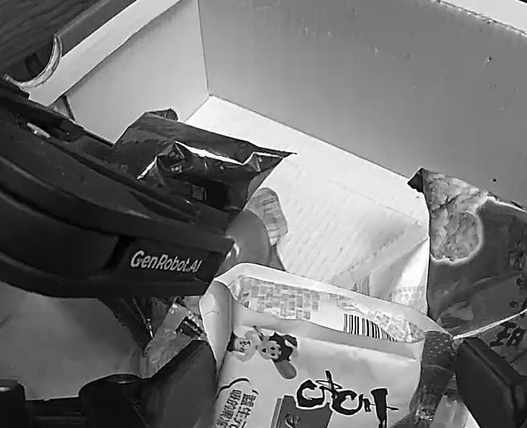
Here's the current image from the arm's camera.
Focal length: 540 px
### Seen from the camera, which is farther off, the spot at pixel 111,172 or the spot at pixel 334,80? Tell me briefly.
The spot at pixel 334,80 is further.

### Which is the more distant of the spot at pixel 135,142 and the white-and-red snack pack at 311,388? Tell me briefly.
The spot at pixel 135,142 is farther.

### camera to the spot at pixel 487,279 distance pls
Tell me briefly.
Roughly 19.1 cm from the viewpoint.

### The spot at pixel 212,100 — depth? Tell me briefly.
33.7 cm from the camera.

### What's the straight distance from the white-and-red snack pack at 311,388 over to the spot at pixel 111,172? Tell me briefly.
Roughly 7.3 cm.

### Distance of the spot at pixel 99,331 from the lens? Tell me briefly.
It's about 25.1 cm away.

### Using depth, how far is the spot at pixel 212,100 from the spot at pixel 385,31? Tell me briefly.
Looks like 13.6 cm.

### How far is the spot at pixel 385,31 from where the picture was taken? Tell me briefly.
23.3 cm.

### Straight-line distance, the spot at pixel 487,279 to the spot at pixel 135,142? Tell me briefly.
Best guess: 14.3 cm.

